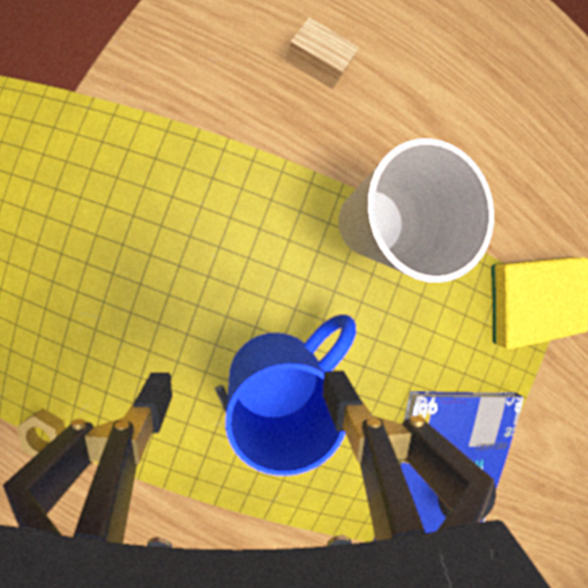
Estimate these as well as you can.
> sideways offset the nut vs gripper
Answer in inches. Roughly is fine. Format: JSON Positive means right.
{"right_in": -8}
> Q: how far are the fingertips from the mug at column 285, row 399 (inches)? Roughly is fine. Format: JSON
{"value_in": 6}
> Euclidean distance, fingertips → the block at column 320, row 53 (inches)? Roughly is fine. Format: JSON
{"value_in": 10}
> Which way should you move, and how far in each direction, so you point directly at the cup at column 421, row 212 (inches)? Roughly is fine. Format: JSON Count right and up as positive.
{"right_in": 5, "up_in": 3}
